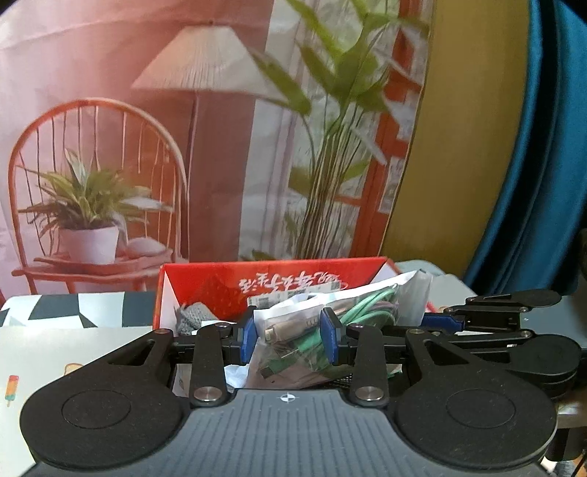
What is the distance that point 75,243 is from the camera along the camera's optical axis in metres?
0.454

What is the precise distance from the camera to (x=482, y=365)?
2.36 inches

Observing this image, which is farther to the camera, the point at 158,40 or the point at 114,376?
the point at 158,40

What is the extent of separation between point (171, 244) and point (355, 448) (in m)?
0.573

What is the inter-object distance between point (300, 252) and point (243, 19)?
1.761 feet

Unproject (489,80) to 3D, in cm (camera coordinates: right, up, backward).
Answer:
(52.8, 43.1, -46.2)

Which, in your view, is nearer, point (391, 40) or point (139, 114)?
point (139, 114)

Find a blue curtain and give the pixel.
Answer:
[543,165]

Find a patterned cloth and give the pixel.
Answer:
[55,352]

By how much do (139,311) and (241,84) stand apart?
1.404 feet

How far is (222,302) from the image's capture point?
12.93 inches

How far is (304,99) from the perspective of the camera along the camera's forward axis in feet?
1.574

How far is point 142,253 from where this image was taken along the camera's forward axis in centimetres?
52.7

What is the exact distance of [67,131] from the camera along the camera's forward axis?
348 millimetres

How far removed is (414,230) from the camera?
2.339ft

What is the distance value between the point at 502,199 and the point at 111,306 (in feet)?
2.999

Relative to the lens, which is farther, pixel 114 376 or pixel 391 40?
pixel 391 40

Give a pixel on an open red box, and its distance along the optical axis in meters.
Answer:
(279, 283), 0.339 meters

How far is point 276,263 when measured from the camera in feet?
1.072

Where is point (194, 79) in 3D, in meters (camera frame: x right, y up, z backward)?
(-0.163, 0.291, -0.395)
